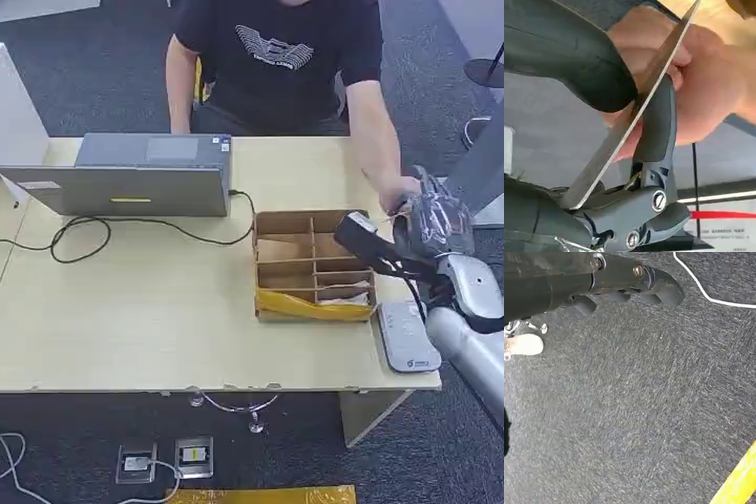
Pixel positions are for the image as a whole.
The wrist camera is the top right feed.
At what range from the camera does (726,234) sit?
5.266m

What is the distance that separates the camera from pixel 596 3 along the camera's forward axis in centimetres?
133.4

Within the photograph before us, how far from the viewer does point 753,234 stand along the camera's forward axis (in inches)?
196.00

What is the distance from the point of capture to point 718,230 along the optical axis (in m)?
5.371

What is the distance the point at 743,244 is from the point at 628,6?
4869mm

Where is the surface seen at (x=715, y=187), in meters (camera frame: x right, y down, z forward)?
(1.591, 1.154, 5.562)

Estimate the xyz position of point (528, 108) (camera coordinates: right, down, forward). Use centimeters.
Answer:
(-80.0, -13.6, 237.6)

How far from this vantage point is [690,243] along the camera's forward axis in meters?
1.177

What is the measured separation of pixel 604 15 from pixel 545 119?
139.2 cm

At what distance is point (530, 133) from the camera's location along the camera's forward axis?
2.875 metres

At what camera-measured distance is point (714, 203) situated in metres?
5.535

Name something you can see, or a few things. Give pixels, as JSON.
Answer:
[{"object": "card", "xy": [634, 111]}]

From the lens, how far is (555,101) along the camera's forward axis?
2.247 metres
